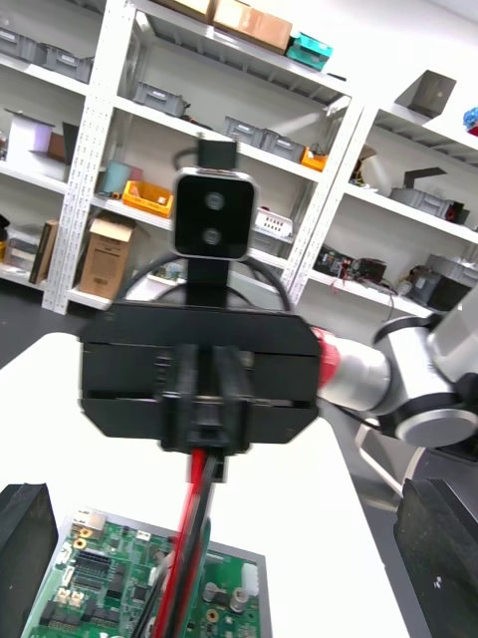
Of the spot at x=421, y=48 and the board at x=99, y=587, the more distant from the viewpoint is the spot at x=421, y=48.
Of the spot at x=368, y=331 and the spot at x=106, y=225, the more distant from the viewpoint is the spot at x=368, y=331.
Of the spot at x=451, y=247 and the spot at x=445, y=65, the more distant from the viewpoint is the spot at x=451, y=247.
